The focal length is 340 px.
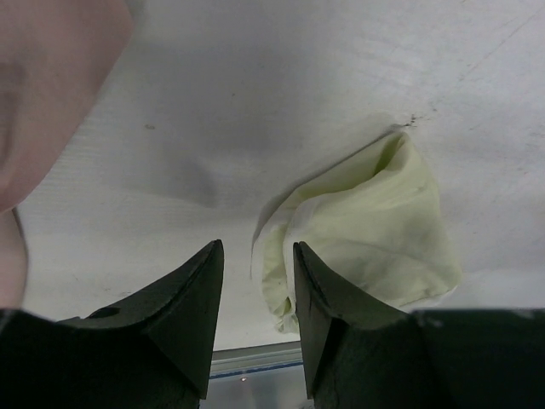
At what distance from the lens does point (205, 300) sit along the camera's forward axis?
10.9 cm

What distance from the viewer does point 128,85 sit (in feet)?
0.347

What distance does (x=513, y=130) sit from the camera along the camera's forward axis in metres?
0.167

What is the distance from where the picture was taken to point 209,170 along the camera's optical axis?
0.469ft

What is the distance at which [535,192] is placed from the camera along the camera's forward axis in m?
0.223

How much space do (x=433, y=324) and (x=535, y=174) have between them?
0.230 meters

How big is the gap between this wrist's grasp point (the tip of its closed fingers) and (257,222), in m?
0.032

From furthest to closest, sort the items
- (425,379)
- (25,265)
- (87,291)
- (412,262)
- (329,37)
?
(412,262), (87,291), (25,265), (329,37), (425,379)

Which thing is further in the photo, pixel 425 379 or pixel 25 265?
pixel 25 265

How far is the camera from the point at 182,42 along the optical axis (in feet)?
0.326

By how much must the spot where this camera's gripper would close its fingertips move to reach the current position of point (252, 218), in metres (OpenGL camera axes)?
(-0.005, 0.012, -0.027)

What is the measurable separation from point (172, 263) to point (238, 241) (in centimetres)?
4.1

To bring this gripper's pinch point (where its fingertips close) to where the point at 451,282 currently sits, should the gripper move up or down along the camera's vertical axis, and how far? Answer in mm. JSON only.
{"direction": "down", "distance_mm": 44}

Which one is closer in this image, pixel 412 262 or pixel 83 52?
pixel 83 52

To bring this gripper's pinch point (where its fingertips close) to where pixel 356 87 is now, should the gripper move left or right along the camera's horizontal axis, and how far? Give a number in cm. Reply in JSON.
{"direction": "right", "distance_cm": 3.7}

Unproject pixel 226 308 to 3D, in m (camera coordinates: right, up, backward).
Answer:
(-0.035, -0.077, -0.259)

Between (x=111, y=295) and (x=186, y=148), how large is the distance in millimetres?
127

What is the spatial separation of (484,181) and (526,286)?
307 mm

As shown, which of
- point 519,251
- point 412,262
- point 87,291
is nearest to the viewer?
point 87,291

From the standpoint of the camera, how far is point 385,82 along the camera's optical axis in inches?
4.98

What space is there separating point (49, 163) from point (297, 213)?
0.105m

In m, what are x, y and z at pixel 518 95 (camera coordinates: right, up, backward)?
(0.111, 0.050, -0.148)

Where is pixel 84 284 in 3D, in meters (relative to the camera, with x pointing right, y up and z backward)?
(-0.107, -0.043, -0.190)

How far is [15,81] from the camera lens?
8.5cm

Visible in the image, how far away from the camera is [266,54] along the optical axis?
10.8 cm

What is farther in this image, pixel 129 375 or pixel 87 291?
pixel 87 291

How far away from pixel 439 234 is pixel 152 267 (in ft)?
0.588
